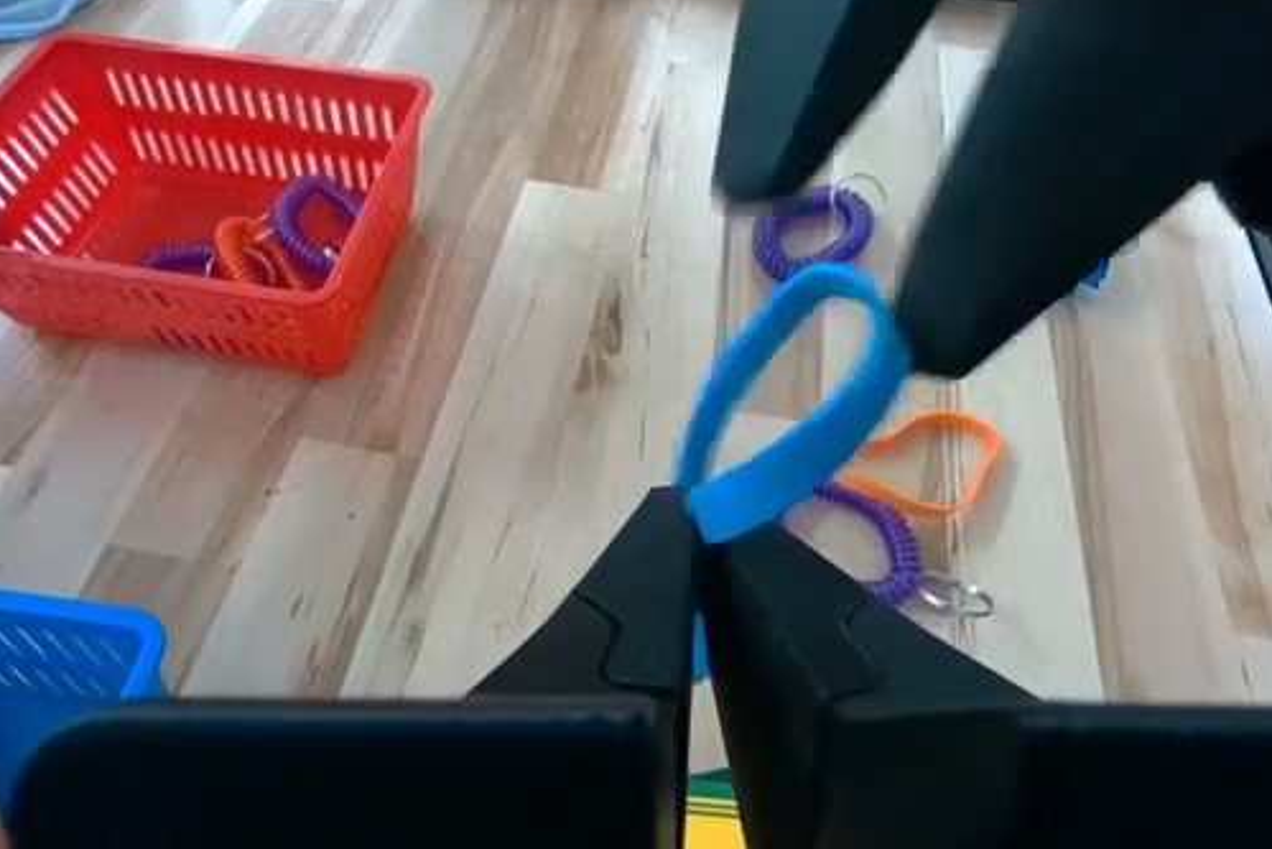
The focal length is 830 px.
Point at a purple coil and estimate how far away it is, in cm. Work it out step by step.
Pixel: (771, 233)
Opposite edges: (755, 247), (873, 212)
Size in the image = sqrt((873 - 755)^2 + (247 - 212)^2) = 123 px
Physical size: about 5.3 cm
Depth = focal length * physical size / size in the image = 830 * 5.3 / 123 = 35.8 cm
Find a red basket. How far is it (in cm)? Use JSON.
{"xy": [136, 138], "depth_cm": 34.1}
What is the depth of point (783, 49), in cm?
7.9
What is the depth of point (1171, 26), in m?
0.084
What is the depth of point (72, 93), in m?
0.320
